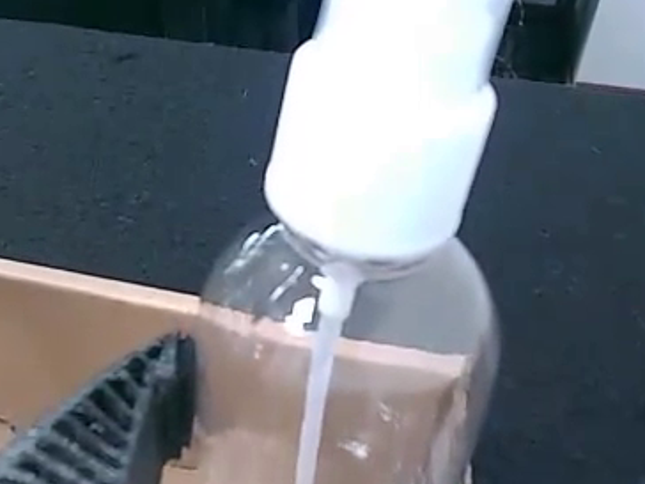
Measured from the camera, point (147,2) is 59 centimeters away.
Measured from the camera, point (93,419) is 10 centimeters away.
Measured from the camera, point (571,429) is 20 centimeters away.
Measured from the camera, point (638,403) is 21 centimeters away.
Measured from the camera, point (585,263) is 24 centimeters away.
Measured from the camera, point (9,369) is 18 centimeters away.
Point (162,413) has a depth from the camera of 11 centimeters.
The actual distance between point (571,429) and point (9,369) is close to 13 centimeters.
